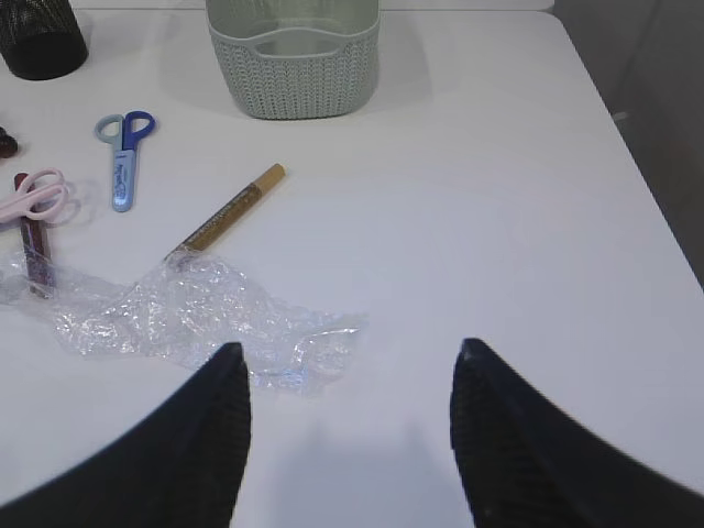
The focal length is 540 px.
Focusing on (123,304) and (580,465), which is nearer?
(580,465)

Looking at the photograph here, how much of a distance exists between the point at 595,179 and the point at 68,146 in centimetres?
47.3

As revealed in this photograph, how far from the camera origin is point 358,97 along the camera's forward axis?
0.52 m

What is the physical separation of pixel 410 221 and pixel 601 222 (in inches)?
6.21

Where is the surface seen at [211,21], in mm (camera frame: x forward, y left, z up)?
(472, 124, 193)

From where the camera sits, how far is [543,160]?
0.50m

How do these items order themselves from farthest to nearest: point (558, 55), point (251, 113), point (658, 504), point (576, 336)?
point (558, 55)
point (251, 113)
point (576, 336)
point (658, 504)

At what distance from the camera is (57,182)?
433 mm

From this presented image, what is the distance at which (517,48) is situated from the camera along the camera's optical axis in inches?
23.81

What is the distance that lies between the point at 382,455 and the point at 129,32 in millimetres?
533

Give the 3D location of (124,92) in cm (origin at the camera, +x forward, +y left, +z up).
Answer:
(54.3, 22.9, 15.1)

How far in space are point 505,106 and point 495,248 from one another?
7.24 inches

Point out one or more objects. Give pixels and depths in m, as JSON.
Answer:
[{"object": "basket", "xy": [295, 56], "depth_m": 0.458}]

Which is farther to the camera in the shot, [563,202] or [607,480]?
[563,202]

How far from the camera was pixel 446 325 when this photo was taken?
0.39 meters

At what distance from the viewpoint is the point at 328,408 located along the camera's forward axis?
0.35 m

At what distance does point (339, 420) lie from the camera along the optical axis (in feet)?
1.12

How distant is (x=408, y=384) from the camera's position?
358mm
